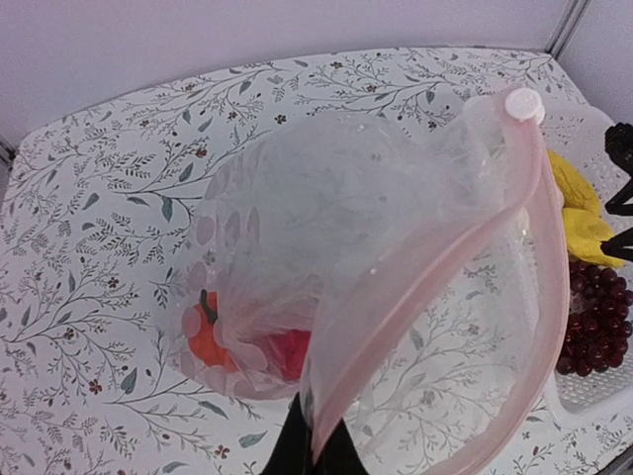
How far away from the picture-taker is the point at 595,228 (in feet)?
1.001

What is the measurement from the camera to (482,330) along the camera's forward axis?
1.032 feet

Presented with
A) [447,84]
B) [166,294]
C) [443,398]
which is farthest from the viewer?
[447,84]

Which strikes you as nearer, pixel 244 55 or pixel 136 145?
pixel 136 145

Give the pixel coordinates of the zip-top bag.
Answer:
(396, 198)

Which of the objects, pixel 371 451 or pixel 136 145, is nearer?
pixel 371 451

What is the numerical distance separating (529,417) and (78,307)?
0.541 meters

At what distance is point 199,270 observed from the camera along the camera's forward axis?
0.336m

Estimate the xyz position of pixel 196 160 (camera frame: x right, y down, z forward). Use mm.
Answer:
(-154, -95, 418)

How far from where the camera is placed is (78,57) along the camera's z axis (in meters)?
0.389

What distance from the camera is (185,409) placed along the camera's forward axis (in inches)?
11.67

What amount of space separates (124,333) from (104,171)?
23.8 cm

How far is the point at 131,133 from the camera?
0.446m

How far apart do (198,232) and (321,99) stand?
25.5cm

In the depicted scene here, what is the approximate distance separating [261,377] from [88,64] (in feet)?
1.704

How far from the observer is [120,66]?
17.12 inches

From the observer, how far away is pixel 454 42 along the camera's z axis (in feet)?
1.750

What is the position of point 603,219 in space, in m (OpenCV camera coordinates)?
(0.415, -0.020, 0.358)
